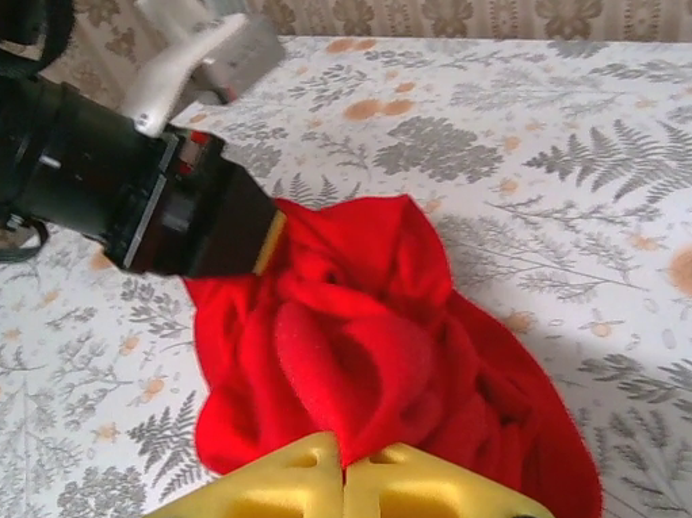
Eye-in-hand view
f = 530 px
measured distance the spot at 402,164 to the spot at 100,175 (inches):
12.6
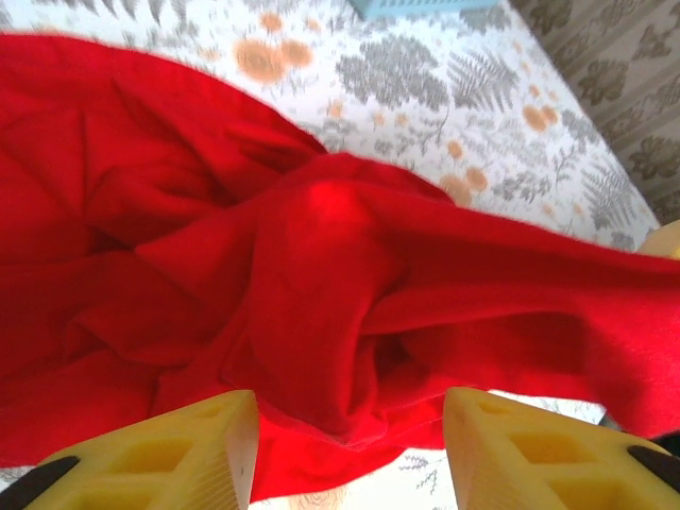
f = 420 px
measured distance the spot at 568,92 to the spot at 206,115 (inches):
22.1
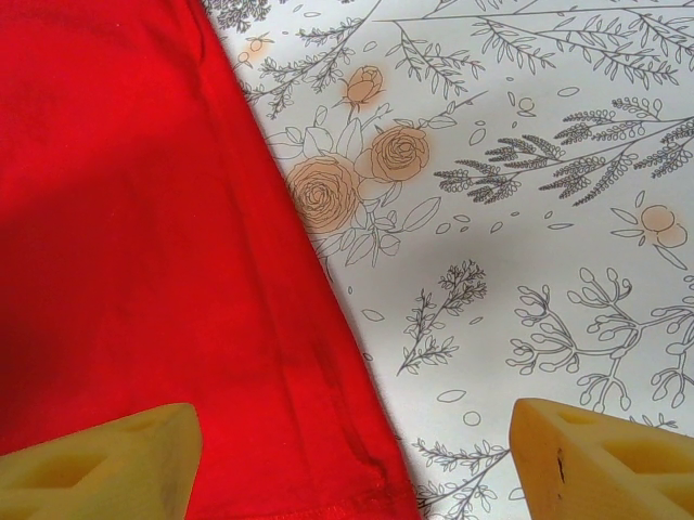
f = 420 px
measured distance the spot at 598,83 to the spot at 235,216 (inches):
6.6
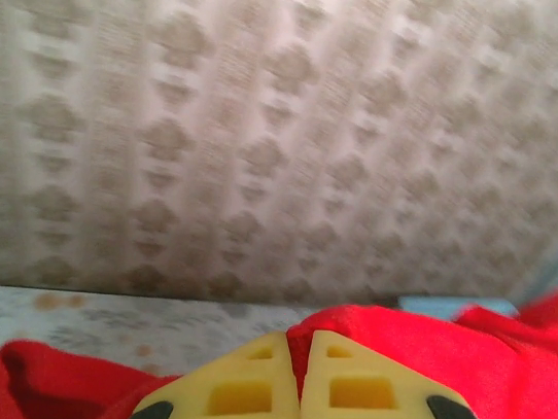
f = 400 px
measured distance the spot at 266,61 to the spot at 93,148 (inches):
10.3
